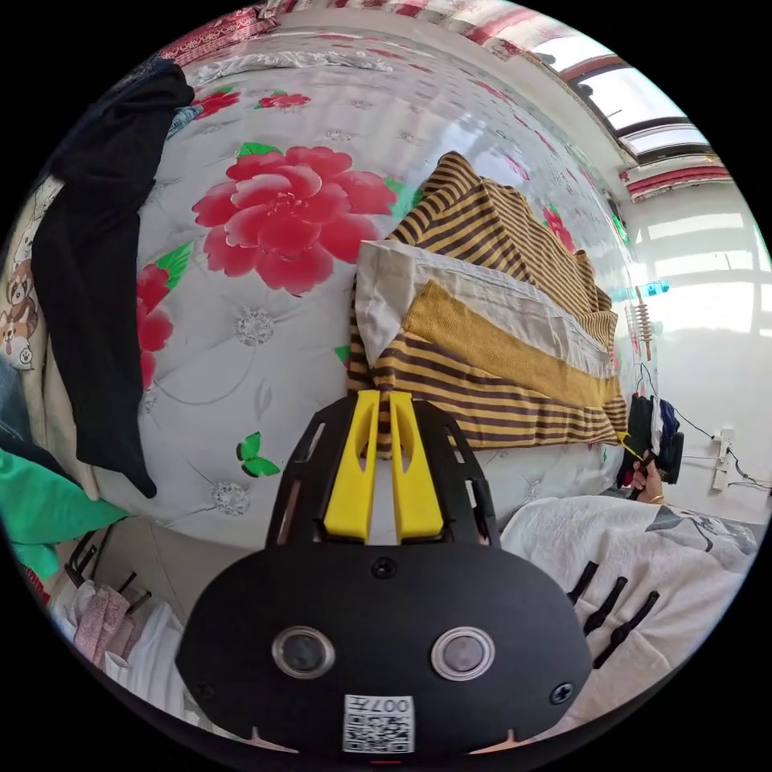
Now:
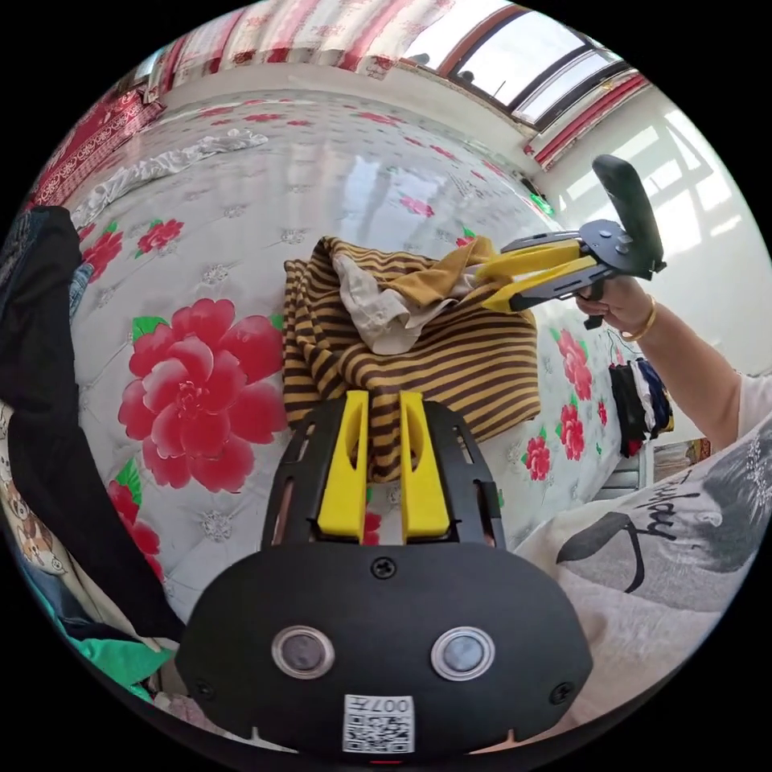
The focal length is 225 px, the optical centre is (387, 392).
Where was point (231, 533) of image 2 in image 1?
[268, 338]
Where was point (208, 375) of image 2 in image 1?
[312, 194]
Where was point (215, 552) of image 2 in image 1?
[238, 356]
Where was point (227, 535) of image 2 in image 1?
[262, 340]
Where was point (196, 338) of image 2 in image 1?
[309, 167]
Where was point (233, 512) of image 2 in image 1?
[283, 316]
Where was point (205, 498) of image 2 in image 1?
[258, 294]
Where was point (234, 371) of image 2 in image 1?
[340, 199]
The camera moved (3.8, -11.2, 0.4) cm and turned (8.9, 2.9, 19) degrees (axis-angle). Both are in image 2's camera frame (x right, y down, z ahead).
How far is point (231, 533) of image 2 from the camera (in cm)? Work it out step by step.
Same point in image 1: (268, 338)
Lens distortion: too large to triangulate
Depth by eye ≈ 15.0 cm
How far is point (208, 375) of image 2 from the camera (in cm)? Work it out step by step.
Same point in image 1: (312, 194)
Lens distortion: too large to triangulate
Depth by eye ≈ 17.6 cm
